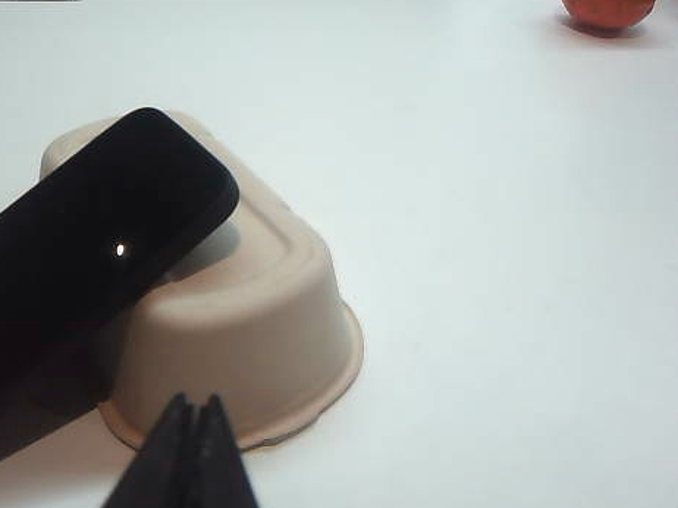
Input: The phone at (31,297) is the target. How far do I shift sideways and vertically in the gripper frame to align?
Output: 77 mm left, 87 mm down
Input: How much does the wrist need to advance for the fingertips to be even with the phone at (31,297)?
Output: 118 mm
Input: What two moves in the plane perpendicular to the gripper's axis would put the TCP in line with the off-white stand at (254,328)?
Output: 4 mm right, 94 mm down
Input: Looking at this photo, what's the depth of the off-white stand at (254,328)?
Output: 240 mm
